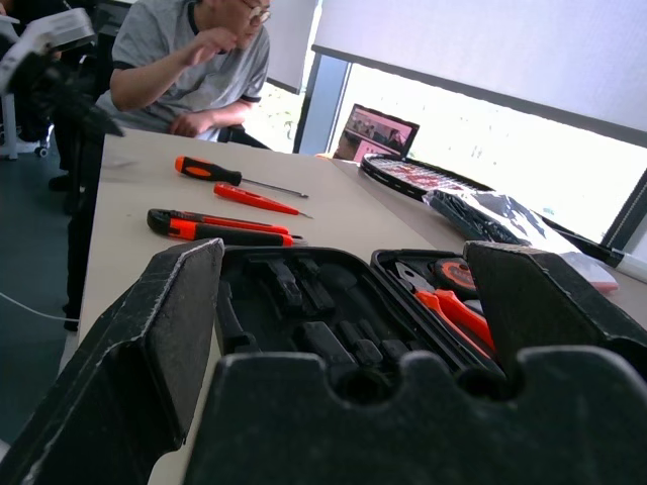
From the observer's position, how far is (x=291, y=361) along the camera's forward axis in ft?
0.169

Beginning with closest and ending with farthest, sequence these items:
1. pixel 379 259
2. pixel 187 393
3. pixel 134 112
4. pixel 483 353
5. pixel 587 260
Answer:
pixel 187 393, pixel 483 353, pixel 379 259, pixel 587 260, pixel 134 112

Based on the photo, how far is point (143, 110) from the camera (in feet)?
3.254

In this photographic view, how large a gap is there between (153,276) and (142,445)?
0.027 meters

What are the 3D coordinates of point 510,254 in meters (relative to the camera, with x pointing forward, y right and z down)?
(0.082, 0.040, 0.003)

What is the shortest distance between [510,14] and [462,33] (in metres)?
0.114

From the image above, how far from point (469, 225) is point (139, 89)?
2.540ft

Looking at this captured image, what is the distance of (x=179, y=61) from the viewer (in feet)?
2.814

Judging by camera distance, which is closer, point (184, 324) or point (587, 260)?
point (184, 324)

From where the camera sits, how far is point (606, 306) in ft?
0.206

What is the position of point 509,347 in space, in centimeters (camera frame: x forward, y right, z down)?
(8.2, 4.0, 2.2)

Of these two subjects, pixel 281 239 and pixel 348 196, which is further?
pixel 348 196

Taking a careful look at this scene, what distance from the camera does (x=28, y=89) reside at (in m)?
0.391

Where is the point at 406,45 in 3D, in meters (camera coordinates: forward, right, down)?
(1.057, 0.237, -0.520)

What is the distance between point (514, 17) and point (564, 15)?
0.341 ft

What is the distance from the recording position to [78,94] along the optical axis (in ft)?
1.391

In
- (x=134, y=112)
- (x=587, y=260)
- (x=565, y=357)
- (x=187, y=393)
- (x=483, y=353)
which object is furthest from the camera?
(x=134, y=112)

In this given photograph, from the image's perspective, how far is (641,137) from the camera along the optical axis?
662 millimetres

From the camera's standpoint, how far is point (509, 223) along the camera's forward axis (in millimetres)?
525

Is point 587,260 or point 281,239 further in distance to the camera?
point 587,260

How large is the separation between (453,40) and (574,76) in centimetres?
31.2

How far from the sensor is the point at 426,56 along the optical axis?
100.3 centimetres

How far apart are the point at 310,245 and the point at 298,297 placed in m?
0.145
